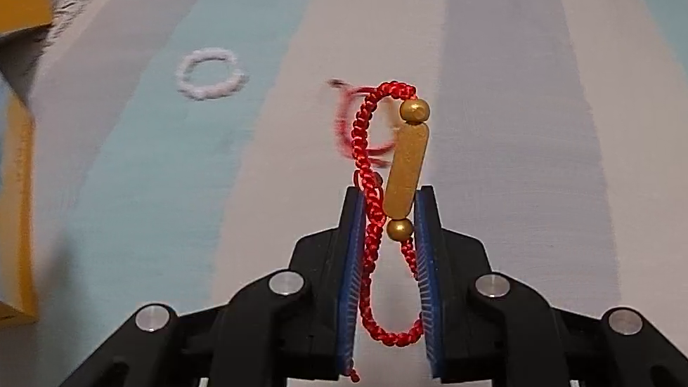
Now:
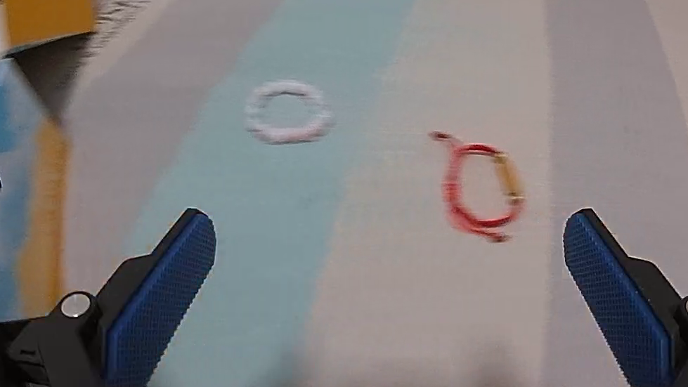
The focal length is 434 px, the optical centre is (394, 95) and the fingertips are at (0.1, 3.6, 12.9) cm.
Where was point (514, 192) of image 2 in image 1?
[398, 124]
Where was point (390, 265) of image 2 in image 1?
[289, 189]
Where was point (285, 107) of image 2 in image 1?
[209, 69]
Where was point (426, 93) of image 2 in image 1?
[327, 51]
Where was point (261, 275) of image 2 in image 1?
[183, 205]
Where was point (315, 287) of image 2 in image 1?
[227, 211]
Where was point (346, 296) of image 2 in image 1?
[252, 216]
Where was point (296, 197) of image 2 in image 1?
[214, 140]
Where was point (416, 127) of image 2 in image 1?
[316, 78]
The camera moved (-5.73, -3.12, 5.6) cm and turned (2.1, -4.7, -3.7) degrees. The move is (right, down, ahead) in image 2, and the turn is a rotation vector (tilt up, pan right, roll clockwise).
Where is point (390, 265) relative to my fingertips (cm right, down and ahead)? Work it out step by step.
Match in image 1: (289, 189)
Lens distortion: too large to triangulate
Depth by eye ~ 27.0 cm
Right of the camera ~ -0.3 cm
Down from the camera ~ 11.2 cm
Offset = (right, down, depth) - fingertips = (-0.3, 11.2, 27.0) - (0.1, 3.6, 12.9) = (-0.4, 7.6, 14.1) cm
Between the fingers? no
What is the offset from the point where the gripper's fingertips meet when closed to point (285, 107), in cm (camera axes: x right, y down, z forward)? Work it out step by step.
Match in image 1: (209, 69)
Lens distortion: too large to triangulate
Depth by eye ~ 36.4 cm
Right of the camera ~ -9.3 cm
Down from the camera ~ 1.0 cm
Offset = (right, down, depth) - fingertips = (-9.3, 1.0, 36.4) - (0.1, 3.6, 12.9) = (-9.4, -2.6, 23.5) cm
Between the fingers? no
